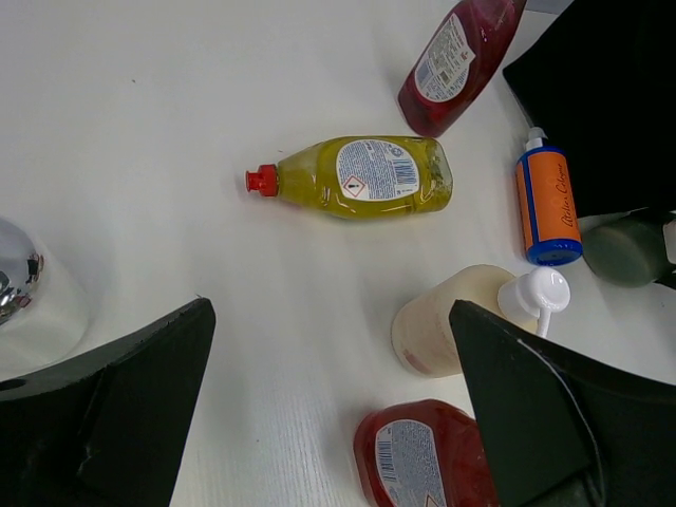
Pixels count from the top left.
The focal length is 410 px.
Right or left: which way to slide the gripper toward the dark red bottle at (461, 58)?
Right

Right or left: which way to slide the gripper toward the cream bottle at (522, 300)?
Right

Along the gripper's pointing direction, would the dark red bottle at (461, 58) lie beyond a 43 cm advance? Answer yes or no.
No

